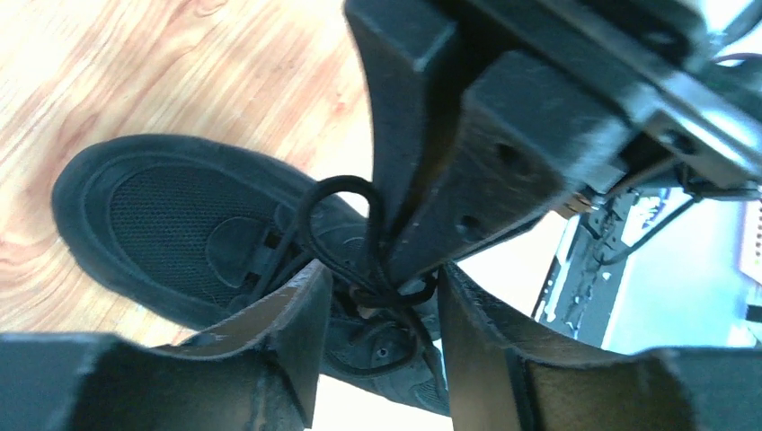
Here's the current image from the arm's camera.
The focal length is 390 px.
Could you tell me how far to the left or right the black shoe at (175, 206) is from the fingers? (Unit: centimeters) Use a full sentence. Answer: The lateral offset of the black shoe at (175, 206) from the gripper fingertips is 8.6cm left.
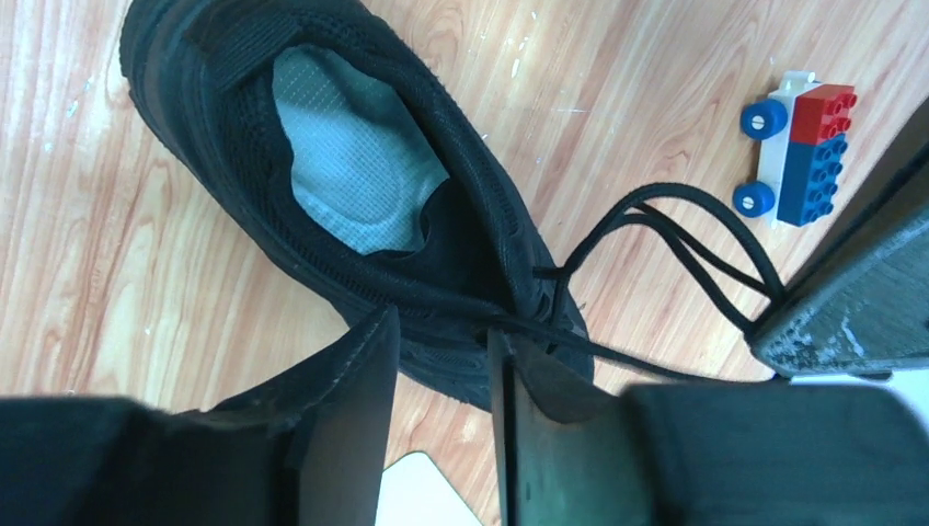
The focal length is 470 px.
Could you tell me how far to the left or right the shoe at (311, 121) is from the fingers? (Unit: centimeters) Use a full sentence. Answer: The lateral offset of the shoe at (311, 121) from the gripper fingertips is 4.5cm left.
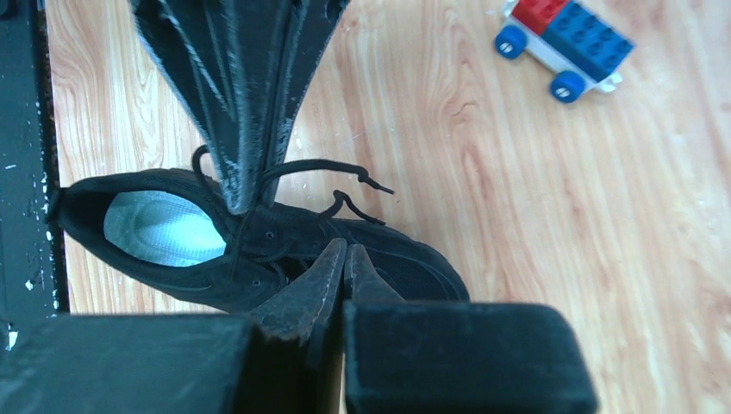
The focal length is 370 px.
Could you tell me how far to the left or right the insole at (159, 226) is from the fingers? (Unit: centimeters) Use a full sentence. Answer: The lateral offset of the insole at (159, 226) from the gripper fingertips is 14.1cm left.
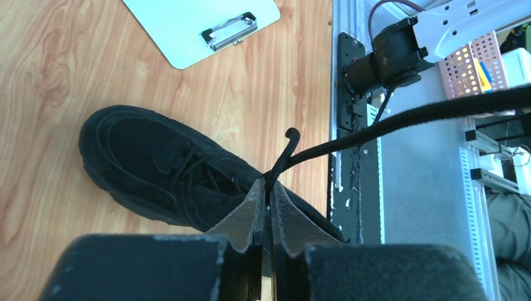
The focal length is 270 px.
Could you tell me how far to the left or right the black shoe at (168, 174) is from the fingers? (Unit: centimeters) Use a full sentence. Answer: The lateral offset of the black shoe at (168, 174) from the gripper fingertips is 8.6cm left.
